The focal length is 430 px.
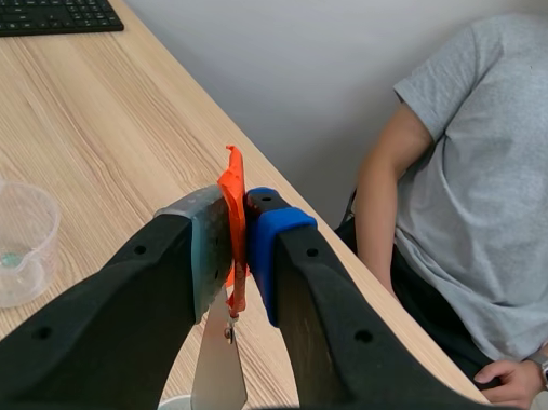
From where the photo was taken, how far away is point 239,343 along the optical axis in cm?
44.1

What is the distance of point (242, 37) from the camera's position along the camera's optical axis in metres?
0.862

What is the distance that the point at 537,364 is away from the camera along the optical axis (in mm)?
723

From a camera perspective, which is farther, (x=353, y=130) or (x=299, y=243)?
(x=353, y=130)

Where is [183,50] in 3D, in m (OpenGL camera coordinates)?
(-0.192, 0.329, -0.888)

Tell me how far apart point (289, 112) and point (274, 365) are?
0.677 metres

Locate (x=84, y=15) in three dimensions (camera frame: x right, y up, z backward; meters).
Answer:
(-0.316, 0.317, -0.696)

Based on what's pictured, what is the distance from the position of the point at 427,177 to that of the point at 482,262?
179 mm

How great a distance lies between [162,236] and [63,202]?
1.451 feet

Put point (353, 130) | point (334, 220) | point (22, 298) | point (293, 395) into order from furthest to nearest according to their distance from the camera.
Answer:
point (334, 220) > point (353, 130) > point (293, 395) > point (22, 298)

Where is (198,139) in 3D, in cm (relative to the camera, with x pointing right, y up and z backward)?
(-11.0, 9.5, -61.5)

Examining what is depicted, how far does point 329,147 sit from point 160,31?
475 mm

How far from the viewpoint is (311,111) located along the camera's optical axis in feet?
3.246

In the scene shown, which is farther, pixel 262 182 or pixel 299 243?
pixel 262 182

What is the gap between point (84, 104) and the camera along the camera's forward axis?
58.6 cm

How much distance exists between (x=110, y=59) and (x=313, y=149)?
0.552 metres

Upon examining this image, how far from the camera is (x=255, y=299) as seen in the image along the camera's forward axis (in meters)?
0.477

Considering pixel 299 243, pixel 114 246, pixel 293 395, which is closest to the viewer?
pixel 299 243

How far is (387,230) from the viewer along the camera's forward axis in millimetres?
767

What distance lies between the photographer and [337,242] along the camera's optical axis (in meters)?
0.574

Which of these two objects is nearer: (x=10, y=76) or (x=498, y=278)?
(x=10, y=76)

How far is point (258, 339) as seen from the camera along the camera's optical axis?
450 millimetres

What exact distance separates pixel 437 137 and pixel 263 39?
40.1 centimetres
